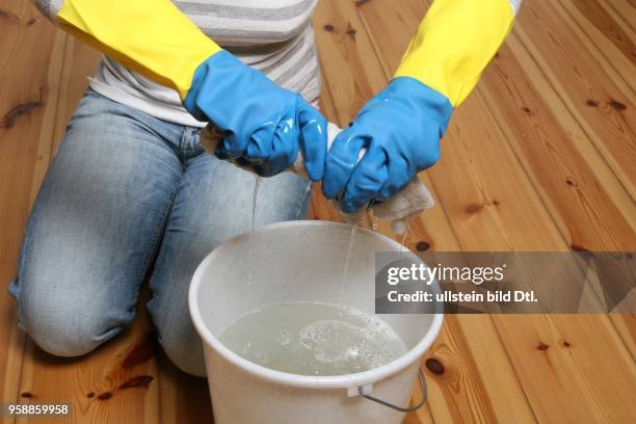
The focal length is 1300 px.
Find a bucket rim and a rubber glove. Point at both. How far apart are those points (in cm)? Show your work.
Bucket rim: at (305, 378), depth ≈ 132.8 cm
Rubber glove: at (257, 117), depth ≈ 140.8 cm
Offset in the image plane ≈ 27.8 cm
Depth offset = 140.8 - 132.8 = 8.0 cm
Straight-line distance = √(offset in the image plane² + depth offset²) = √(27.8² + 8.0²) = 28.9 cm
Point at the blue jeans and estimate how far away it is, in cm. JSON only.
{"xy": [132, 228], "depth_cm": 171.2}
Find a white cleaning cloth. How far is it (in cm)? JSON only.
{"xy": [380, 210], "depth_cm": 148.6}
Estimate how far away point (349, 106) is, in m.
2.271
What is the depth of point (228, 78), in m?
1.432
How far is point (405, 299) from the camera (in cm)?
155.1
